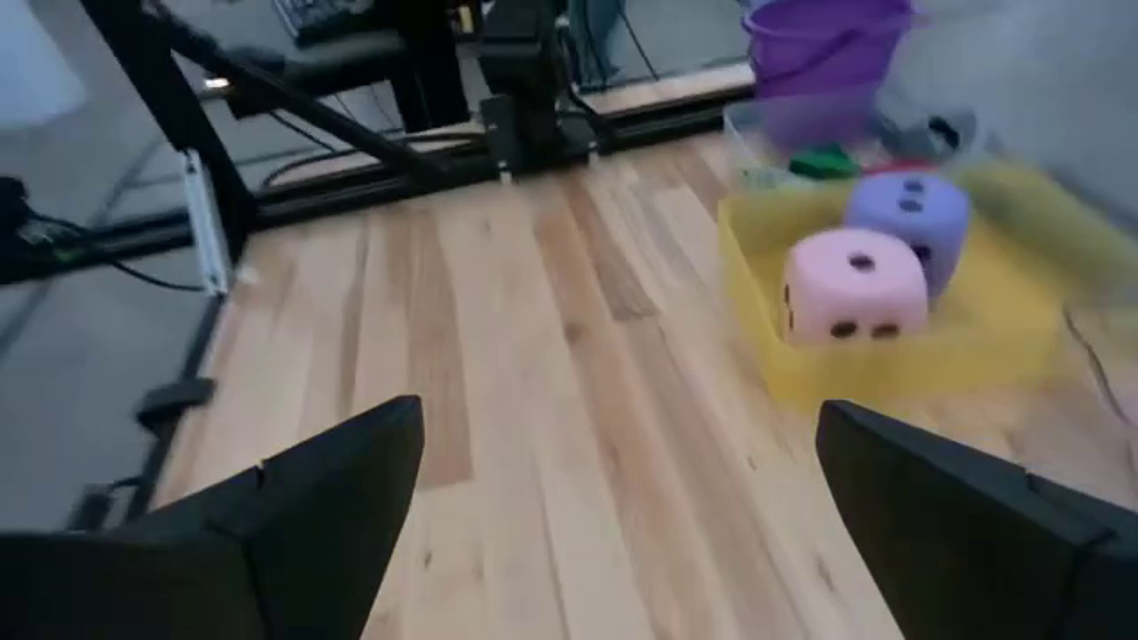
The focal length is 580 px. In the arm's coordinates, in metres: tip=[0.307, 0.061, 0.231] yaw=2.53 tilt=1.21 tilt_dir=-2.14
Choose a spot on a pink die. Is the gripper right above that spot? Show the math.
Pink die: pixel (856, 290)
Going straight down, the gripper lands: below the picture
Offset right in the picture: about 0.151 m
Offset up in the picture: about 0.217 m
Picture right, in the arm's axes = (cos(yaw), sin(yaw)) = (cos(2.53), sin(2.53)) = (-0.819, 0.574)
Picture up, in the arm's axes = (-sin(yaw), cos(yaw)) = (-0.574, -0.819)
Move = offset right * picture right + offset up * picture up = 0.151 * (-0.819, 0.574) + 0.217 * (-0.574, -0.819) = (-0.248, -0.091) m
Goal = tip + move = (0.307, 0.061) + (-0.248, -0.091) = (0.059, -0.030) m
Length of the move = sqrt((-0.248)^2 + (-0.091)^2) = 0.264 m
Lined up (within 0.02 m)? 0.264 >= 0.02, so no
